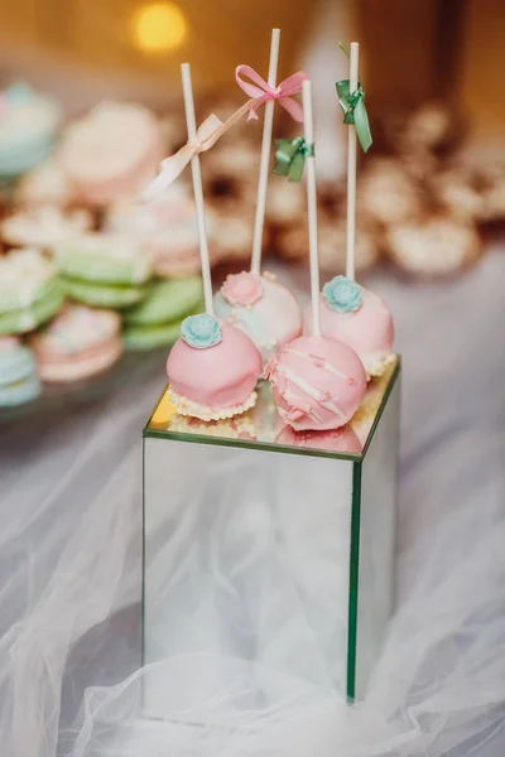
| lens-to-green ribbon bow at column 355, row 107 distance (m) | 0.712 |
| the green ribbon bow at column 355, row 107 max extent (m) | 0.044 |
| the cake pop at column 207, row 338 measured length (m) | 0.140 |
